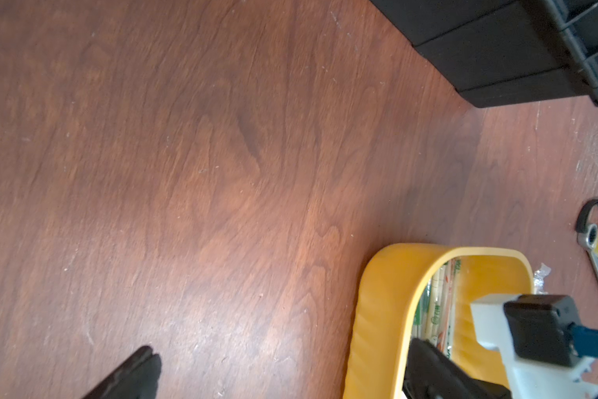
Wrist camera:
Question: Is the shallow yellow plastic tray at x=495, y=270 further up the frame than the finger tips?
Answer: yes

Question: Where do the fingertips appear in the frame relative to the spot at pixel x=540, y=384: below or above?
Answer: above

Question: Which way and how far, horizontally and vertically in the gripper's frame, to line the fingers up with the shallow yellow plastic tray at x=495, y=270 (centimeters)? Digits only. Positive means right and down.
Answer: [+20.0, +8.4]

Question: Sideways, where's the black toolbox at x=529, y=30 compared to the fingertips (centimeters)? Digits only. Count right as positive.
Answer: +15.6

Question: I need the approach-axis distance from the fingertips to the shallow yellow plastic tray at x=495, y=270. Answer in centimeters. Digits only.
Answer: 13.5

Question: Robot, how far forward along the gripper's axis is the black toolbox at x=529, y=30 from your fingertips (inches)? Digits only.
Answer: 5.3

